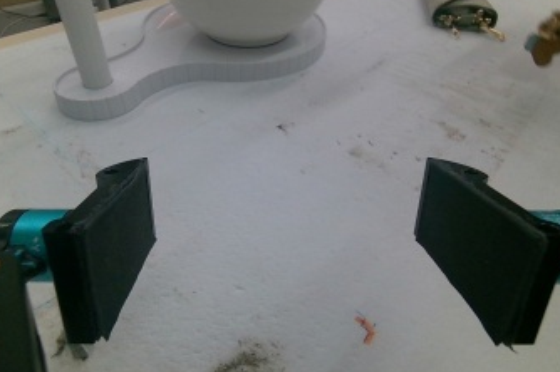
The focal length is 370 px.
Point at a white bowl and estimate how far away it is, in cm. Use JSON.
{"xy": [247, 9], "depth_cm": 25.7}
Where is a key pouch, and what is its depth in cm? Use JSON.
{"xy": [458, 7], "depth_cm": 37.2}
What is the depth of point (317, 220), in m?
0.189
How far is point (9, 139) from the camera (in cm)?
22.9
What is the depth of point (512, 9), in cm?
45.0
